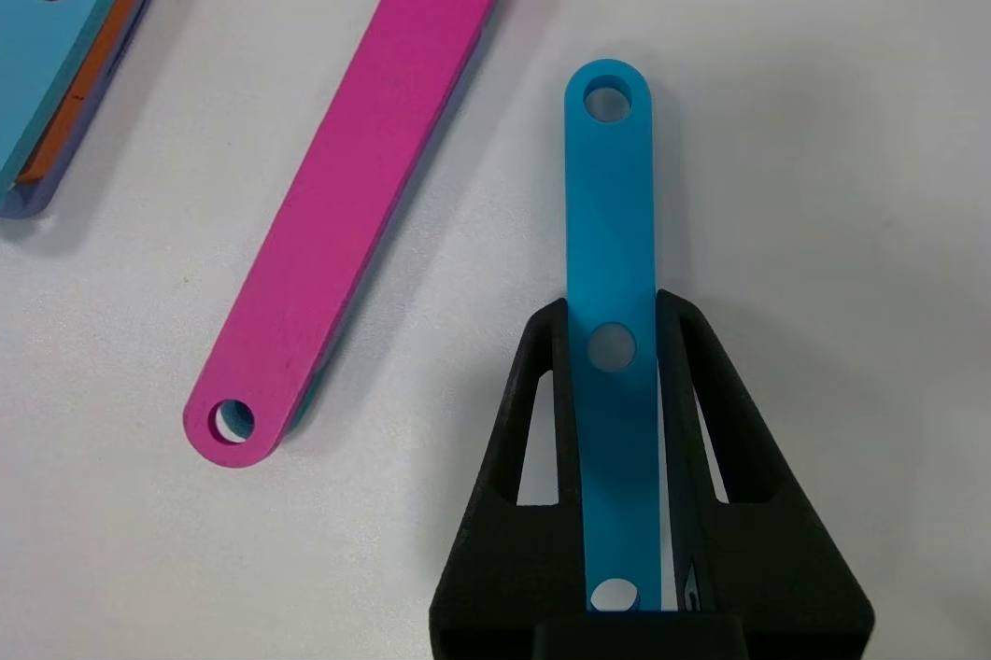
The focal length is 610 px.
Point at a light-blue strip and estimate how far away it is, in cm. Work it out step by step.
Location: (610, 215)
Edge pixels: (601, 60), (629, 584)
Apparent span = √((629 − 601)² + (584 − 60)²) = 525 px
Real span ≈ 10.8 cm
Depth = focal length × real span ÷ apparent span = 610 × 10.8 ÷ 525 = 12.5 cm
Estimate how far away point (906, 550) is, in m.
0.134
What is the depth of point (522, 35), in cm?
13.2
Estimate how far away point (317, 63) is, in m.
0.133
